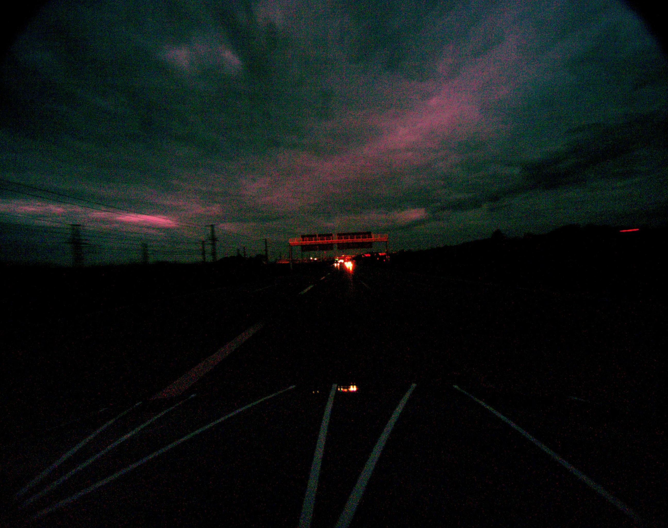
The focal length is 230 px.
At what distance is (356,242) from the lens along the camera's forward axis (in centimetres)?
5922

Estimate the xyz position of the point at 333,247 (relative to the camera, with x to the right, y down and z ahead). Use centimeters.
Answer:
(-56, -462, 5732)

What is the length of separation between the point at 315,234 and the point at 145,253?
39092 millimetres

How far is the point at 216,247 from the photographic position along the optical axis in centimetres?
5782

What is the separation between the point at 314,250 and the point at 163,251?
3459 cm

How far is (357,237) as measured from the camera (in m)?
60.1

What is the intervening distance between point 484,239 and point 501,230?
733 centimetres

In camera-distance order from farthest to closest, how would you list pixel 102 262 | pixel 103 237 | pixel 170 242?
1. pixel 170 242
2. pixel 103 237
3. pixel 102 262

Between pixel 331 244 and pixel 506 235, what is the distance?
4334 centimetres

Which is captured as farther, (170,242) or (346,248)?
(346,248)

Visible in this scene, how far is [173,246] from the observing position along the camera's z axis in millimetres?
49265

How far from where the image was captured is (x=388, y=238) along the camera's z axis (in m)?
58.9

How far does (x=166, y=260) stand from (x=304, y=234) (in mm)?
40774

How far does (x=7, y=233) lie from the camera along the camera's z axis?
22899mm

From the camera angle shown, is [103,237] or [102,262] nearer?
[102,262]

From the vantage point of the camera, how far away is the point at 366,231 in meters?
60.3

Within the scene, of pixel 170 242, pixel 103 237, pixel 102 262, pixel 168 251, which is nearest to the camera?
pixel 102 262

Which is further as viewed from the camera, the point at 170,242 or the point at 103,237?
the point at 170,242

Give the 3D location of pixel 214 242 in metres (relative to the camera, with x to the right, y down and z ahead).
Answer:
(-29.53, -5.77, 57.32)

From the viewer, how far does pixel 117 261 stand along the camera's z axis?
16273mm

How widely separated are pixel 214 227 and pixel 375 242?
4016 cm

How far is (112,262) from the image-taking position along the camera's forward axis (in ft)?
52.9

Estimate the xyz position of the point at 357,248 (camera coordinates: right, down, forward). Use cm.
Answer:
(569, -464, 6050)
